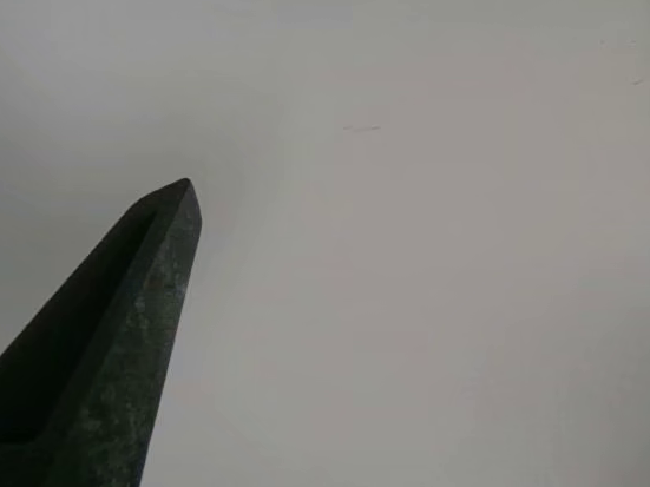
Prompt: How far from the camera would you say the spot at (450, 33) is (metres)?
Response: 0.338 m.

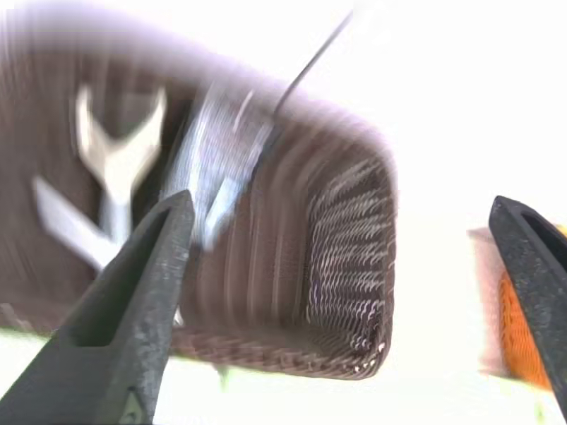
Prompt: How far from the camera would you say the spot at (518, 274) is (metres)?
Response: 0.107 m.

